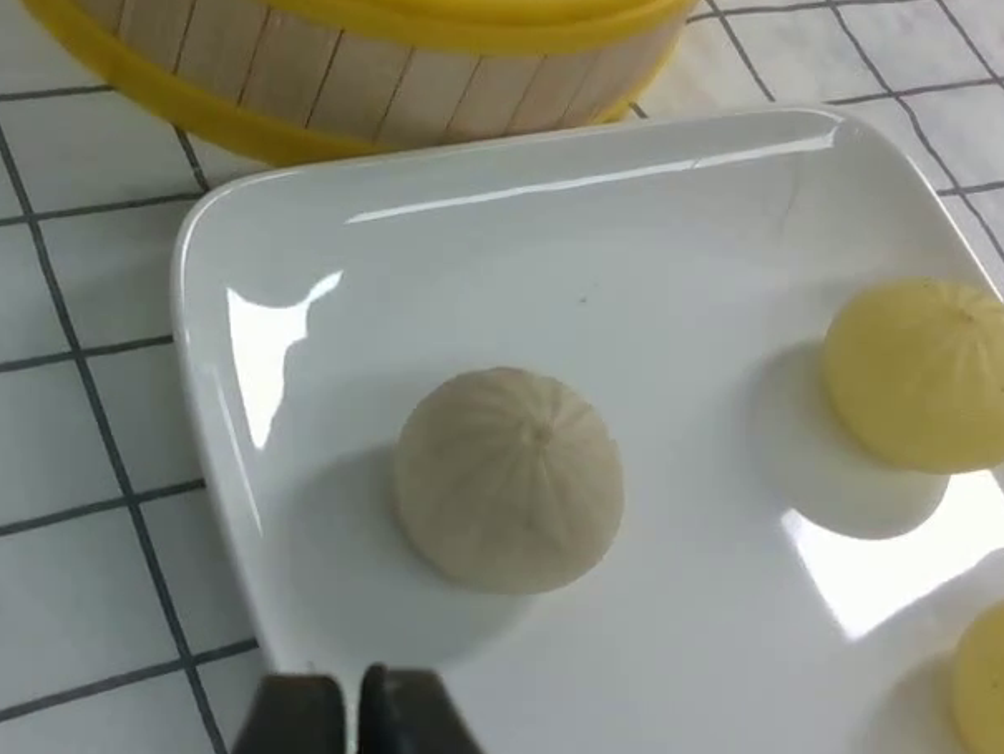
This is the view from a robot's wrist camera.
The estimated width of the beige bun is 5.0 cm.
